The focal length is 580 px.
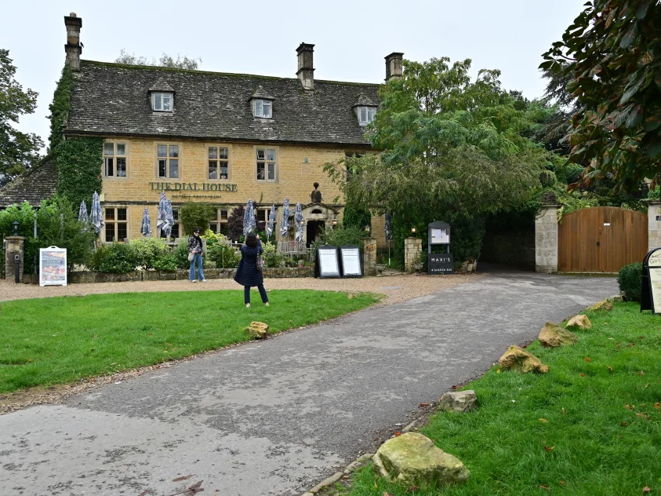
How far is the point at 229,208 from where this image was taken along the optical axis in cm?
3039

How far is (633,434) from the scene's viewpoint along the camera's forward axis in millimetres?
4511

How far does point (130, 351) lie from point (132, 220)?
862 inches

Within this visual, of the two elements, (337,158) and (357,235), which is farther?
(337,158)

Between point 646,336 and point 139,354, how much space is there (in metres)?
7.09

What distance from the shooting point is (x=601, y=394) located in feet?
18.1

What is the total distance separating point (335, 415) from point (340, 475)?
1.39m

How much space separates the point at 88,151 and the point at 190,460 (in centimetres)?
2652

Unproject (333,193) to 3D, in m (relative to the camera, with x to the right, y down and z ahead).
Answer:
(0.17, -3.04, 32.25)

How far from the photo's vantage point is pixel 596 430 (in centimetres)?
459

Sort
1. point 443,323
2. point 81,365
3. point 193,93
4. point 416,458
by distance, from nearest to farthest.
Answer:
point 416,458
point 81,365
point 443,323
point 193,93

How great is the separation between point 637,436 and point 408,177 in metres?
16.6

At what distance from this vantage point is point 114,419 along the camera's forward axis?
554 cm

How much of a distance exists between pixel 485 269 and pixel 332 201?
1047cm

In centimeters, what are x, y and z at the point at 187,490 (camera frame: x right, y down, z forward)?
(-98, 166, 397)

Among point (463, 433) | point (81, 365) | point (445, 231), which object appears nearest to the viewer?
point (463, 433)

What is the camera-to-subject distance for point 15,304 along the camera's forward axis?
1257 cm

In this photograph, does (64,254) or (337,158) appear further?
(337,158)

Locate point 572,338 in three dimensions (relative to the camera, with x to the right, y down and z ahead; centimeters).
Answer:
(331, 124, 792)

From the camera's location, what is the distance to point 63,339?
8962 millimetres

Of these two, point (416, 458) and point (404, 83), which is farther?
point (404, 83)

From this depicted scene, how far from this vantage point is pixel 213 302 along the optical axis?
1294 cm

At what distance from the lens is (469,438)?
4.57 metres
